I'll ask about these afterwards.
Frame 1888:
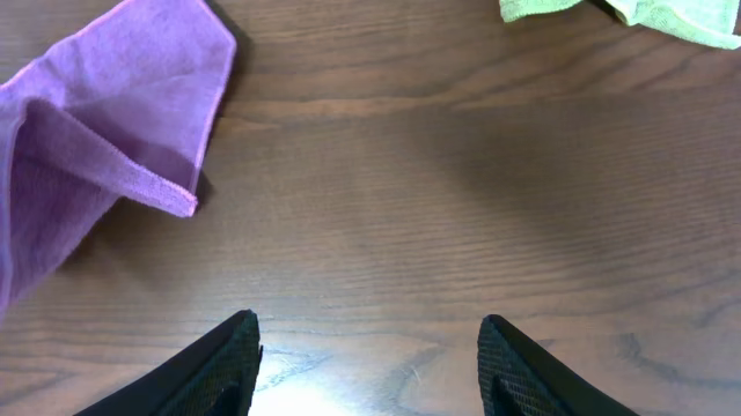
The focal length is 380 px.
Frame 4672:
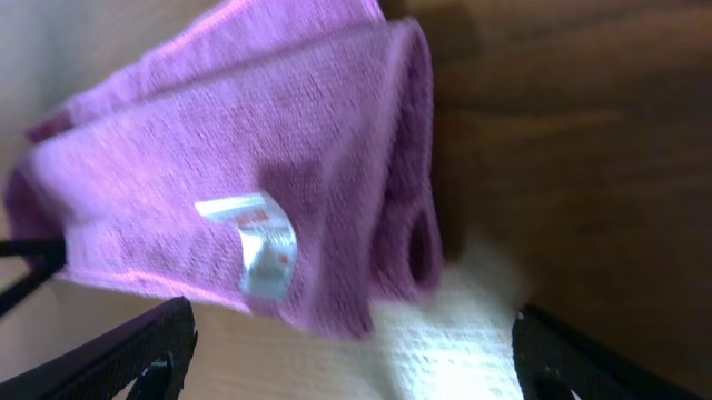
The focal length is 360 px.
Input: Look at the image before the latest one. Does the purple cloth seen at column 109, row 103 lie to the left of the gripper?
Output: yes
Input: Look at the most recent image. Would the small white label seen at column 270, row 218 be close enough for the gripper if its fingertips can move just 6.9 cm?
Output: yes
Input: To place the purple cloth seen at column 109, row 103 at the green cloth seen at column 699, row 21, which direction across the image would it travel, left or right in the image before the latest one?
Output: right
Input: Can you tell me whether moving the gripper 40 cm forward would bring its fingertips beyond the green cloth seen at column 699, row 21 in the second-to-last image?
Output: yes
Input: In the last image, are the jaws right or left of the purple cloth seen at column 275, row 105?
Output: right
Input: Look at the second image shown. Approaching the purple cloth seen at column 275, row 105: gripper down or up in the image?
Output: up
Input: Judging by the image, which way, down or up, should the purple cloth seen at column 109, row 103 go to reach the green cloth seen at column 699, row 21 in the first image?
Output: up
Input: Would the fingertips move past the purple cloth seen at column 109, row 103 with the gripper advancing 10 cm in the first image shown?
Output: no
